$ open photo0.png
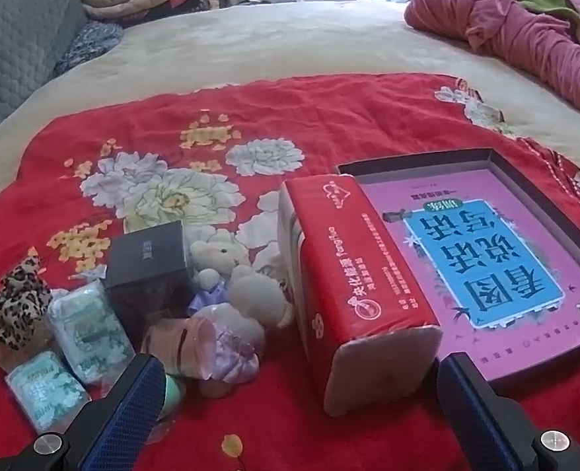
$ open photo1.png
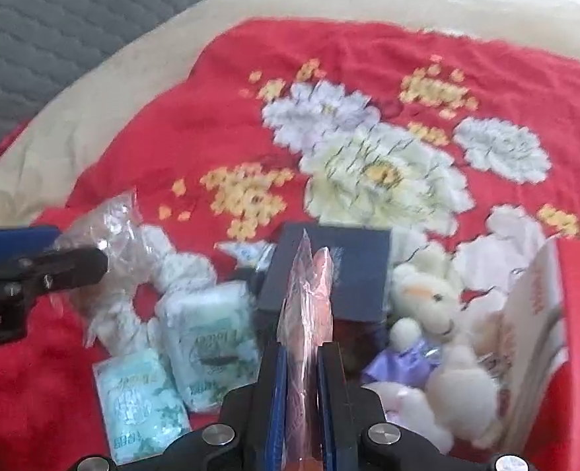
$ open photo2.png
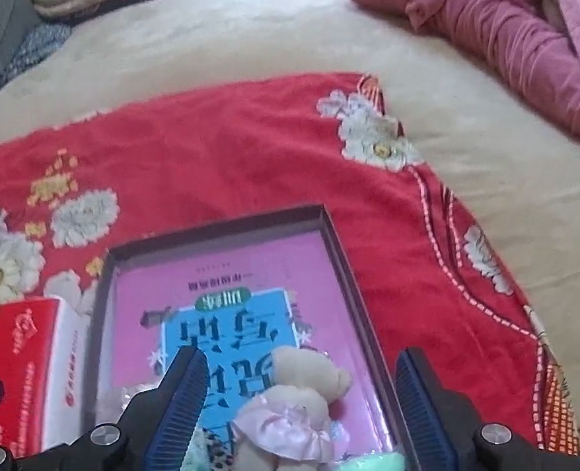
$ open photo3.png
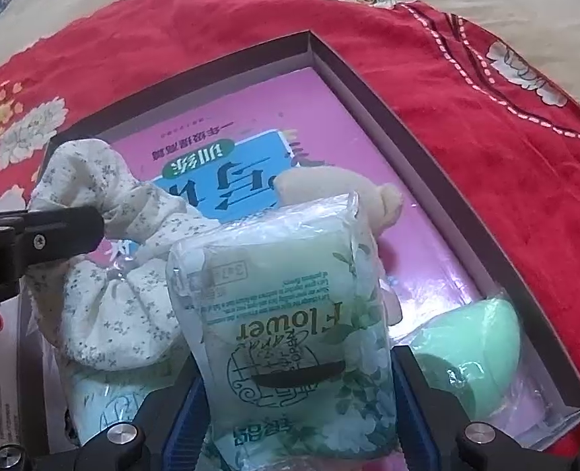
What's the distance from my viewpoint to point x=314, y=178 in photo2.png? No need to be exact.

0.46 m.

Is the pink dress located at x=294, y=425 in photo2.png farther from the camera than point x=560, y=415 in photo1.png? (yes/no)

Yes.

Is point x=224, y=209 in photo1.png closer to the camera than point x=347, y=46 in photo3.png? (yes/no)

No.

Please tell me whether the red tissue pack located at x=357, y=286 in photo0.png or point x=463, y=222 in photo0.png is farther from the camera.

Point x=463, y=222 in photo0.png.

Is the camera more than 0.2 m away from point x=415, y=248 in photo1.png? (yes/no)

Yes.

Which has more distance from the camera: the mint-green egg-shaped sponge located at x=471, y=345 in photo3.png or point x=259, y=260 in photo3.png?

The mint-green egg-shaped sponge located at x=471, y=345 in photo3.png.

